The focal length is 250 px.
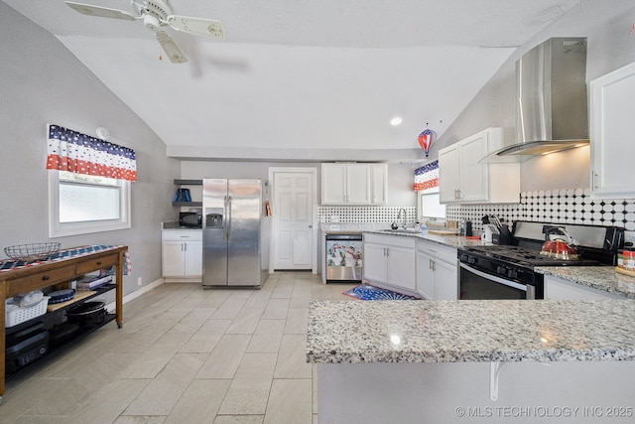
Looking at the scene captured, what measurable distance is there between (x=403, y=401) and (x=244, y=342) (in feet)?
6.44

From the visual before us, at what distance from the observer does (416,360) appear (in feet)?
1.68

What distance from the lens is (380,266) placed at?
3650 millimetres

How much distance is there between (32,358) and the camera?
1.78 m

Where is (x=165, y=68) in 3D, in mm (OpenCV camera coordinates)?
(-1678, -1585, 2742)

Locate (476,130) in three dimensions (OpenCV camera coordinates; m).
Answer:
(1.92, -0.98, 3.00)

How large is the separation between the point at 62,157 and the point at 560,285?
399cm

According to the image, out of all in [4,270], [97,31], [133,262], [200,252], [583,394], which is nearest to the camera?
[583,394]

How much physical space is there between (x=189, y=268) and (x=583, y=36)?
16.6ft

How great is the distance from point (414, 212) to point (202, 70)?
3.91 metres

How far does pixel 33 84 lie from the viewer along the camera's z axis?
7.03ft

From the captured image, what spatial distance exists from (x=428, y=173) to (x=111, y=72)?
4415mm

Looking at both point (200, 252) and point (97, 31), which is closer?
point (97, 31)

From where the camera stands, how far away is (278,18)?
1.96 meters

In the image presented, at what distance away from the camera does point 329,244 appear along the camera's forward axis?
4004 mm

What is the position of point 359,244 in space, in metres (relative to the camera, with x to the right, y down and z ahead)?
(0.67, 0.52, 3.97)

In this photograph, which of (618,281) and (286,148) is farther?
(286,148)

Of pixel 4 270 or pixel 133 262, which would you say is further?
pixel 133 262

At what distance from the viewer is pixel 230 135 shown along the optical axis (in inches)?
154

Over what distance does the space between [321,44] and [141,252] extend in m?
3.51

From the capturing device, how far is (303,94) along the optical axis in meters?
3.16

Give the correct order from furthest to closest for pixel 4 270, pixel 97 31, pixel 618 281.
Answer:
pixel 97 31 > pixel 4 270 > pixel 618 281

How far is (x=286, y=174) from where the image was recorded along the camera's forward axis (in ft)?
15.3
